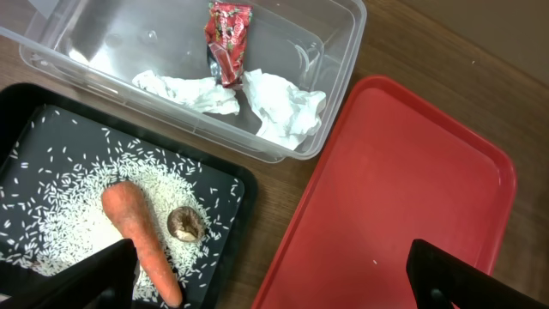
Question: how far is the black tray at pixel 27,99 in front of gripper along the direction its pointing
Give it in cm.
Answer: The black tray at pixel 27,99: 21.4 cm.

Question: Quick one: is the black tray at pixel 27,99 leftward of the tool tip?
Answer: Yes

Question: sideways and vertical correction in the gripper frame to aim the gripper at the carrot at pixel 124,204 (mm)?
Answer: It's 150 mm to the left and 94 mm down in the gripper's frame.

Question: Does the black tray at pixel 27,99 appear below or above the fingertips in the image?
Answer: In the image, the black tray at pixel 27,99 is above the fingertips.

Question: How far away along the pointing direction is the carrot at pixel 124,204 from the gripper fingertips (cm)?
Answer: That'd be 15.6 cm.

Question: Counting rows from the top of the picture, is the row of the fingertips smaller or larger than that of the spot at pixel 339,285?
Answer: The row number is smaller for the fingertips.

